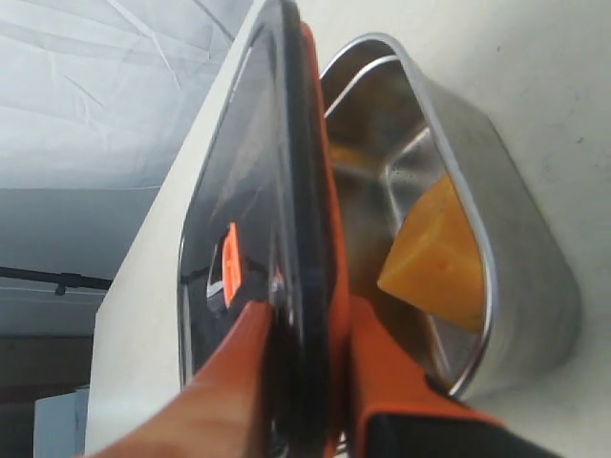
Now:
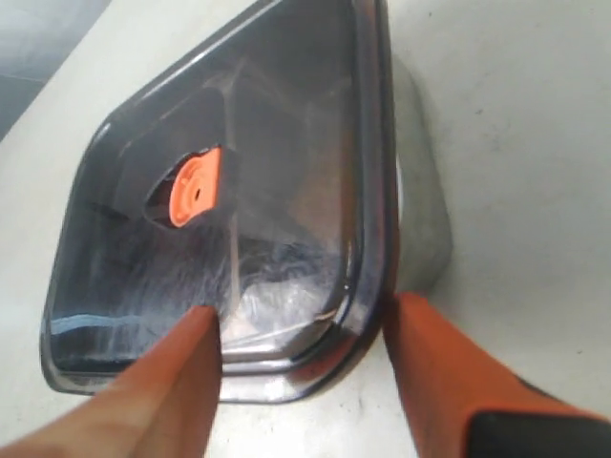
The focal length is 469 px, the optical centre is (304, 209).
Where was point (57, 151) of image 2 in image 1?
[173, 249]
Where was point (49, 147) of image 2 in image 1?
[166, 246]
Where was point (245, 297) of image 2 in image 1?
moved
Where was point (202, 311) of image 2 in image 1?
on the gripper
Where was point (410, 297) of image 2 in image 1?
on the gripper
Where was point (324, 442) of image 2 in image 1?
out of view
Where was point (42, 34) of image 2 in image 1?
[150, 148]
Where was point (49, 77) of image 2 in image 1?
[161, 183]
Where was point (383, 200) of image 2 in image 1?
moved
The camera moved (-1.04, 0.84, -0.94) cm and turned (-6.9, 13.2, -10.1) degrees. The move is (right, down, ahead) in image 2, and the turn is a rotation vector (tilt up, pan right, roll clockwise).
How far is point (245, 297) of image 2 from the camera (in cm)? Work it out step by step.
In image 1: it moved, so can't triangulate
Depth ≈ 15.2 cm
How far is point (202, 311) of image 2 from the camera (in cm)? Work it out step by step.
In image 1: it moves with the camera, so can't triangulate
Depth ≈ 10.9 cm
